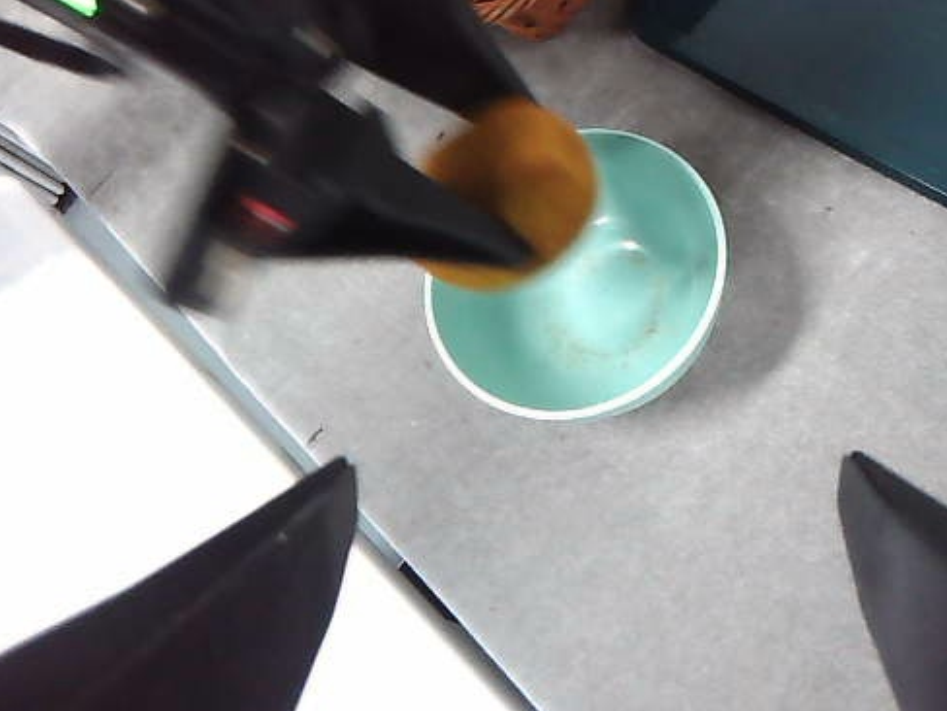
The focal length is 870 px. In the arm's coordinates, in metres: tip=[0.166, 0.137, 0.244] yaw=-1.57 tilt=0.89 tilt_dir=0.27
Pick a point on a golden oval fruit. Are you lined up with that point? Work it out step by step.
Golden oval fruit: pixel (519, 179)
Where the gripper would land if lowered straight down: (790, 631)
Offset right in the picture: about -0.050 m
Offset up in the picture: about 0.109 m
Picture right, in the arm's axes = (cos(yaw), sin(yaw)) = (cos(-1.57), sin(-1.57)) = (0.001, -1.000)
Picture up, in the arm's axes = (-sin(yaw), cos(yaw)) = (1.000, 0.001)
Move = offset right * picture right + offset up * picture up = -0.050 * (0.001, -1.000) + 0.109 * (1.000, 0.001) = (0.109, 0.050) m
New position = tip + move = (0.166, 0.137) + (0.109, 0.050) = (0.275, 0.187) m
Length of the move = sqrt(0.109^2 + 0.050^2) = 0.120 m
Lined up (within 0.02 m)? 0.120 >= 0.02, so no
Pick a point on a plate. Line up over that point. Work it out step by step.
Plate: pixel (932, 24)
Where the gripper would land if lowered straight down: (790, 631)
Offset right in the picture: about 0.086 m
Offset up in the picture: about 0.245 m
Picture right, in the arm's axes = (cos(yaw), sin(yaw)) = (cos(-1.57), sin(-1.57)) = (0.001, -1.000)
Picture up, in the arm's axes = (-sin(yaw), cos(yaw)) = (1.000, 0.001)
Move = offset right * picture right + offset up * picture up = 0.086 * (0.001, -1.000) + 0.245 * (1.000, 0.001) = (0.245, -0.086) m
New position = tip + move = (0.166, 0.137) + (0.245, -0.086) = (0.411, 0.051) m
Length of the move = sqrt(0.245^2 + (-0.086)^2) = 0.260 m
Already lined up (within 0.02 m)? 0.260 >= 0.02, so no
